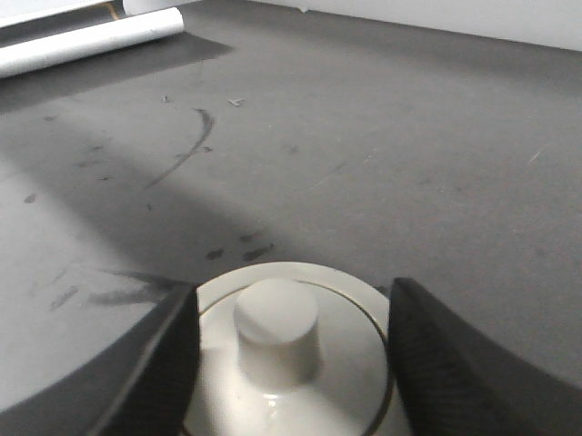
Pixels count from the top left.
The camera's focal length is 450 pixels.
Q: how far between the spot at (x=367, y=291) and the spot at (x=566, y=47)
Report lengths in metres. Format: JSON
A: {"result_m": 0.614}
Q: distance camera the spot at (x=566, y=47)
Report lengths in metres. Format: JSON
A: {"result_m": 0.599}
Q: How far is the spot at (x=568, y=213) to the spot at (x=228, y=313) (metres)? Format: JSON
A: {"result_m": 0.274}
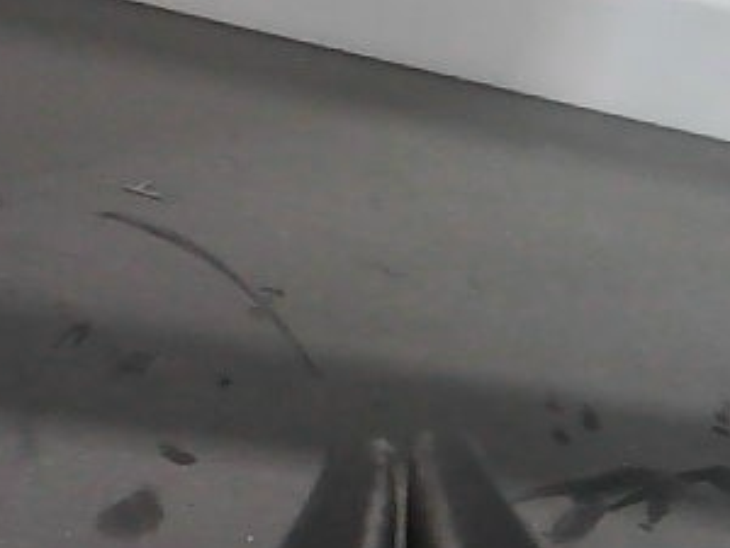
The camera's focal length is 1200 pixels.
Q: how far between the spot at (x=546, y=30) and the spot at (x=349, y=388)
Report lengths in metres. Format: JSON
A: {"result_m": 0.603}
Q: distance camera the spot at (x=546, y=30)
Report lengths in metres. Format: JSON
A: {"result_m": 1.017}
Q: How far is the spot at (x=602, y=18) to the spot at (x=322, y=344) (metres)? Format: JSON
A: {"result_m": 0.596}
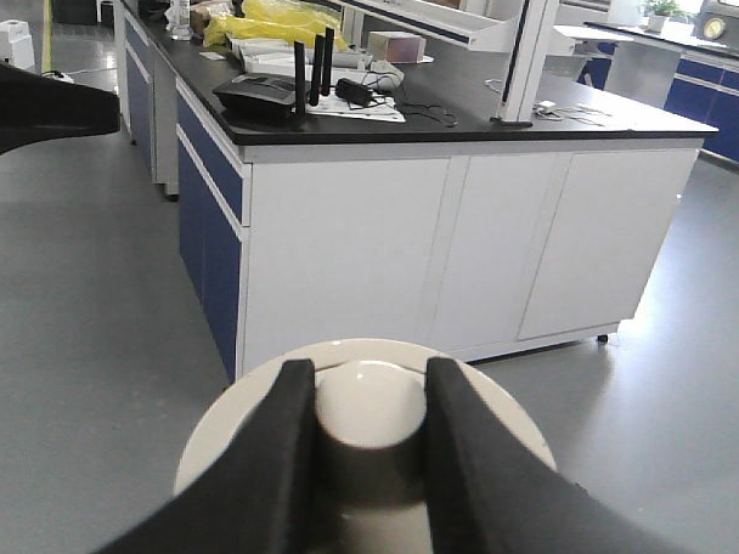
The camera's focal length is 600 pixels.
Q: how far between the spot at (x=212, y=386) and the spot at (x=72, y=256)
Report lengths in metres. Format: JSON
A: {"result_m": 0.913}
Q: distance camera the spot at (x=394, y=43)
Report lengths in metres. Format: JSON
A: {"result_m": 2.112}
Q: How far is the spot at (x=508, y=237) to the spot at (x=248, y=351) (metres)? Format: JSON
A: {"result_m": 0.777}
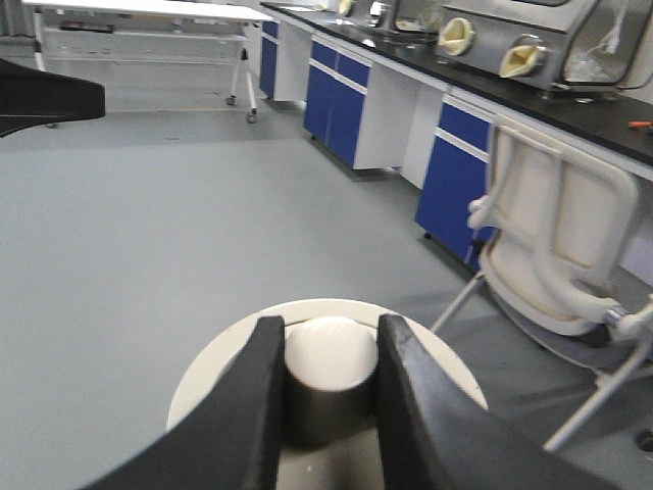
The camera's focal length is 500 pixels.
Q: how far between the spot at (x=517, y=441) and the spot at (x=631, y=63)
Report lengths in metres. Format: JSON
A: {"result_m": 2.282}
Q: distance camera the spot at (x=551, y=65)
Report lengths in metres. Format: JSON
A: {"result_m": 1.837}
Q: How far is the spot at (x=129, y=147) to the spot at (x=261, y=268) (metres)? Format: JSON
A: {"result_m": 1.499}
